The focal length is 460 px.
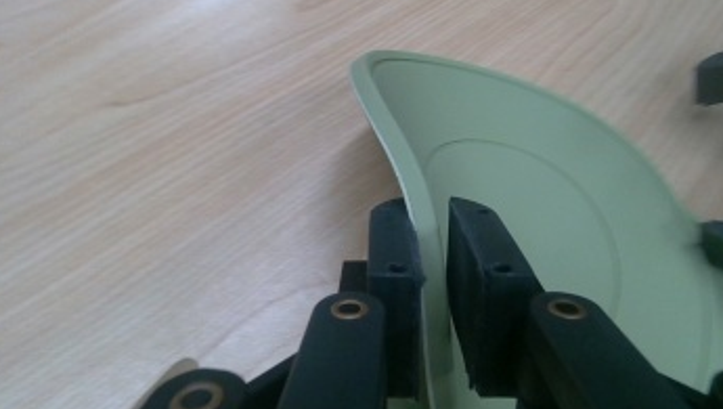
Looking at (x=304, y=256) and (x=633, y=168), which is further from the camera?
(x=633, y=168)

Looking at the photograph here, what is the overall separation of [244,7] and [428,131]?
0.348 ft

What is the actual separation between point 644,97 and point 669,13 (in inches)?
2.95

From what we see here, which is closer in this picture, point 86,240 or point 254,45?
point 86,240

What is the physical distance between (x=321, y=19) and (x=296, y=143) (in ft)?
0.224

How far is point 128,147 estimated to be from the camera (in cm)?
16.8

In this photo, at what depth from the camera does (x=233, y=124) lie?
0.587 ft

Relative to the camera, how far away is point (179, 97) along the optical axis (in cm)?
18.1

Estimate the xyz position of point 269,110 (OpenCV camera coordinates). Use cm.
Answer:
(-3.7, -3.8, 18.4)

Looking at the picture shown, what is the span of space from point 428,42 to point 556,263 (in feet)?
0.389

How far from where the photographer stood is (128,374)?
13.7cm

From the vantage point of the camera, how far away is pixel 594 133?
0.618ft

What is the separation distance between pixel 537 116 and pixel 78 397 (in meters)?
0.186

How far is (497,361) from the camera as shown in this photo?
0.250 feet

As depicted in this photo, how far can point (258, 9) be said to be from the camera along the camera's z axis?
207 millimetres

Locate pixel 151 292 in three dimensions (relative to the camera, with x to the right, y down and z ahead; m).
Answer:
(-0.067, 0.028, 0.148)

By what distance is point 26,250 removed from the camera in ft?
0.486

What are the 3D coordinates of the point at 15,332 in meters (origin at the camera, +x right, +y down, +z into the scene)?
(-0.103, 0.038, 0.138)

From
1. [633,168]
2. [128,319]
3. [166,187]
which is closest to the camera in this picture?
[128,319]

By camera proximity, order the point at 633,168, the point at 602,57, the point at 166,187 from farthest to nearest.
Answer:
the point at 602,57 → the point at 633,168 → the point at 166,187

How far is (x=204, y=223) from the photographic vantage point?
0.161 m

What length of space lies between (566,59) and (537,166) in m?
0.086

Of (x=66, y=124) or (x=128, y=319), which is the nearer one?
(x=128, y=319)
